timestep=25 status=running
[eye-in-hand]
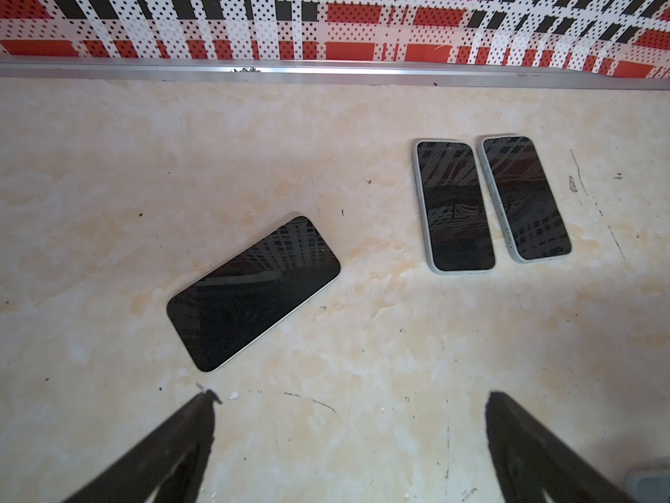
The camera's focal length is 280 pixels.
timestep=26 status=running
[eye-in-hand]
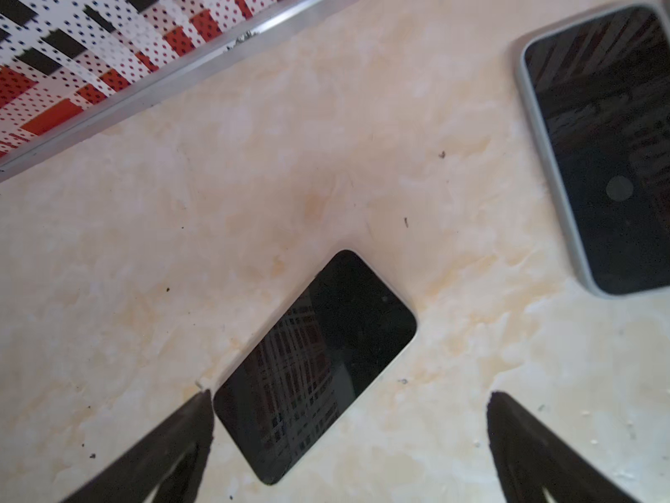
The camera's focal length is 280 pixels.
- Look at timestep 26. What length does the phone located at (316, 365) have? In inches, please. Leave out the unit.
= 5.7
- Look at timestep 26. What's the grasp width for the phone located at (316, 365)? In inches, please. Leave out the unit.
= 2.8
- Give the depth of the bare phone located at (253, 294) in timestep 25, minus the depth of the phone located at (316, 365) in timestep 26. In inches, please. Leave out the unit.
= 2.7
